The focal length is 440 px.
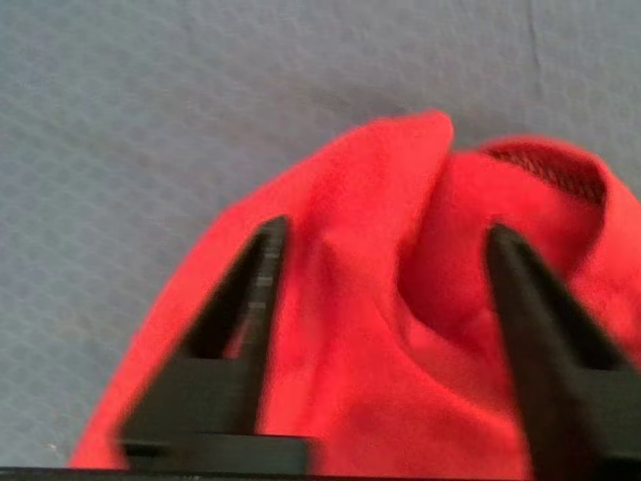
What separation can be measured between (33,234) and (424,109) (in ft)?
0.488

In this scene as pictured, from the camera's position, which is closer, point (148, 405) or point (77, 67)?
point (148, 405)

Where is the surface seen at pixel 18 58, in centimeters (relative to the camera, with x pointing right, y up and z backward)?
(-11.1, 6.7, -16.8)

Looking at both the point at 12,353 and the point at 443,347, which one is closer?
the point at 443,347

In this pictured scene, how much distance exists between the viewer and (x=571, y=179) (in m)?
0.130

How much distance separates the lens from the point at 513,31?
14.0 centimetres

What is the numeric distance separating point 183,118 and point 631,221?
0.148m

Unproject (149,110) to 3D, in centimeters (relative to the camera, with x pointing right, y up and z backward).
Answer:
(-6.1, 4.7, -16.1)

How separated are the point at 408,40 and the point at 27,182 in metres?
0.147

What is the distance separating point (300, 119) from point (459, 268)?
0.074 meters

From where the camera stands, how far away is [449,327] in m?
0.134

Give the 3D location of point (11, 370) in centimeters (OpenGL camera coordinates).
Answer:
(-11.4, -4.8, -16.7)

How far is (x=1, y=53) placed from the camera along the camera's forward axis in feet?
0.554

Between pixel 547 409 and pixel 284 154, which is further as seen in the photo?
pixel 284 154

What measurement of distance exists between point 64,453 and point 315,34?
176 mm

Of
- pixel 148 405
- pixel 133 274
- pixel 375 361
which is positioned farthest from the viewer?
pixel 133 274

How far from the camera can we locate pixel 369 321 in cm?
12.8

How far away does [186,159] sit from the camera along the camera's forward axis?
15.8 cm

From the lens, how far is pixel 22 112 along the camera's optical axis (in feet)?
0.551

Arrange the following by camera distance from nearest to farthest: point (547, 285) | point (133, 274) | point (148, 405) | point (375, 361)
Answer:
1. point (148, 405)
2. point (547, 285)
3. point (375, 361)
4. point (133, 274)

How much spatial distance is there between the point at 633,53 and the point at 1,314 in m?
0.240

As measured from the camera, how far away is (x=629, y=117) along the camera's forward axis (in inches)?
5.30

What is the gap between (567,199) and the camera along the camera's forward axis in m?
0.130
